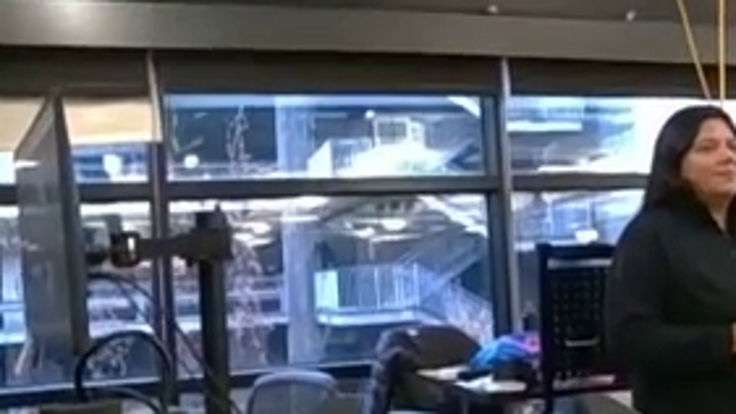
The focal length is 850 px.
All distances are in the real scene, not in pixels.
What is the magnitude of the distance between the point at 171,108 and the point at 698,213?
2.252 metres

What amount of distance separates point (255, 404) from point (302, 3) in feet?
5.257

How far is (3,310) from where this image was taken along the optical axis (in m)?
3.269

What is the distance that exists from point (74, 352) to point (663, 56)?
340.1 cm

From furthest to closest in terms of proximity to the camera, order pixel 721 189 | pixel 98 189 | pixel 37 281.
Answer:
pixel 98 189
pixel 721 189
pixel 37 281

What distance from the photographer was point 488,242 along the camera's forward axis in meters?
3.712

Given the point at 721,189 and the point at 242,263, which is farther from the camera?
the point at 242,263

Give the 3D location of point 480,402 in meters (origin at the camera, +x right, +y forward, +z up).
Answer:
(0.348, 2.556, -0.602)

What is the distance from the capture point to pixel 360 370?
3.548 meters

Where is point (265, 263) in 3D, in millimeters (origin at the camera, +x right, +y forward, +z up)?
(-418, 3515, -240)

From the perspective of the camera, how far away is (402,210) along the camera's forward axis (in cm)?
364.4

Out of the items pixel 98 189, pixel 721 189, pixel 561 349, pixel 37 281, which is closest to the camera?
pixel 37 281

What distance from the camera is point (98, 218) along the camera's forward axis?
336.1cm

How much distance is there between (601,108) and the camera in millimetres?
3859

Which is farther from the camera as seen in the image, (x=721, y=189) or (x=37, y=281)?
(x=721, y=189)

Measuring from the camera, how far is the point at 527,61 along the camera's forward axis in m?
3.776

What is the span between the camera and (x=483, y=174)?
3732 millimetres

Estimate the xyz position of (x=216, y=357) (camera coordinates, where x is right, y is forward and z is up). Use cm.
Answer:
(-28.2, 157.4, -28.3)

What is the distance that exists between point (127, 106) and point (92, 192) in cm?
36.5

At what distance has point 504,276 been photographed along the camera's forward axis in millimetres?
3717

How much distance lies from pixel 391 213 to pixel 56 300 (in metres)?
2.564

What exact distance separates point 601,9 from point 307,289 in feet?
5.895

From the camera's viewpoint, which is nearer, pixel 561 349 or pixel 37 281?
pixel 37 281
